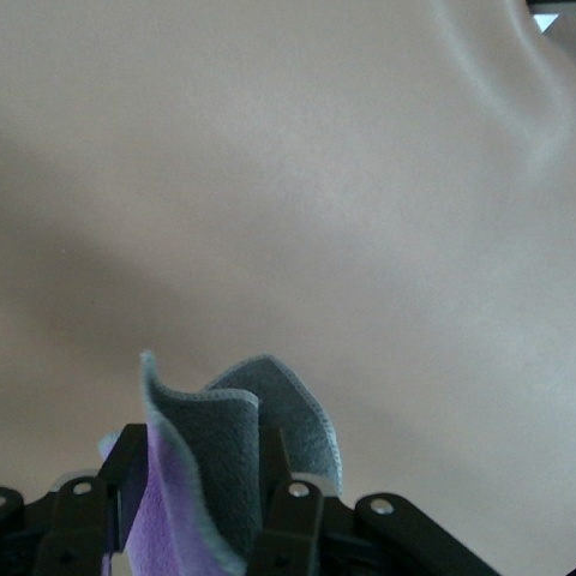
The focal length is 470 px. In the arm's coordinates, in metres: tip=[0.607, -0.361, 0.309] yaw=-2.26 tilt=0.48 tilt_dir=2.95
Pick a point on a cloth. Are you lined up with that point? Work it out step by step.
Cloth: at (204, 480)
Spot straight below the gripper: (202, 468)
Gap right in the picture ≈ -0.001 m
Gap up in the picture ≈ 0.009 m (measured parallel to the ground, though from here the point appears below the landing spot)
Picture right, in the arm's axes = (cos(yaw), sin(yaw)) = (cos(-2.26), sin(-2.26)) = (-0.636, -0.772)
Picture up, in the arm's axes = (-sin(yaw), cos(yaw)) = (0.772, -0.636)
Move = gap right · picture right + gap up · picture up = -0.001 · (-0.636, -0.772) + 0.009 · (0.772, -0.636) = (0.008, -0.005) m
Goal = tip + move = (0.607, -0.361) + (0.008, -0.005) = (0.615, -0.366) m
Distance to move = √(0.008² + (-0.005)²) = 0.009 m
Lined up (within 0.02 m)? 0.009 < 0.02, so yes
